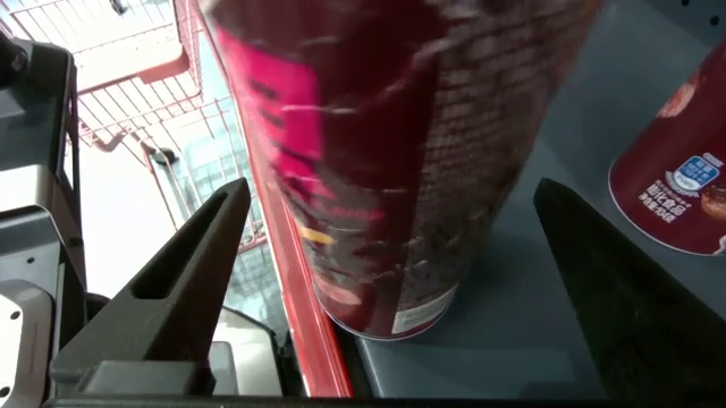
1. Which is farther out, the point at x=383, y=388 or the point at x=266, y=347? Reply in plain English.
That's the point at x=266, y=347.
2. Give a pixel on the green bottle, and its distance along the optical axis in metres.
I'd need a view that shows the green bottle, and this one doesn't.
3. What depth would a depth sensor at the camera report for the point at x=275, y=305? No need to be exact. Reply in plain English.
1.11 meters.
4. Report the point-to-point distance between the cart located at x=125, y=68 and the point at x=65, y=179. No need to be exact. Reply in plain English.
approx 0.28 meters
